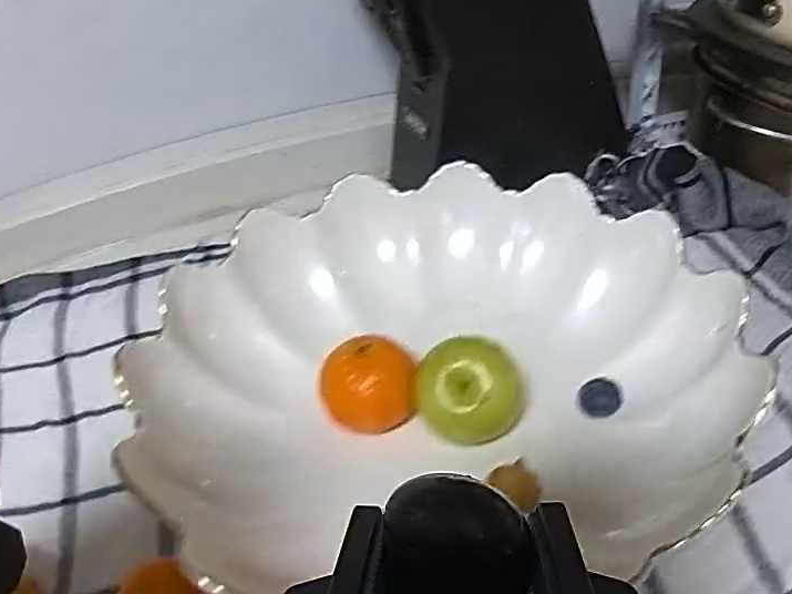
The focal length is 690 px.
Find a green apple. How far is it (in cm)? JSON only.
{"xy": [468, 380], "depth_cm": 29.7}
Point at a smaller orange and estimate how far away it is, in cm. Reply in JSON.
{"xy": [369, 376], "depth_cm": 31.1}
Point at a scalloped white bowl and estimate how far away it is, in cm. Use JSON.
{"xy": [234, 451], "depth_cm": 31.0}
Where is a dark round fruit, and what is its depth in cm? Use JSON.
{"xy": [455, 541], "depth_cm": 10.9}
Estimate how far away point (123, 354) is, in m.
0.282
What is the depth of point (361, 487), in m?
0.307
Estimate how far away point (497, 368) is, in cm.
29.7
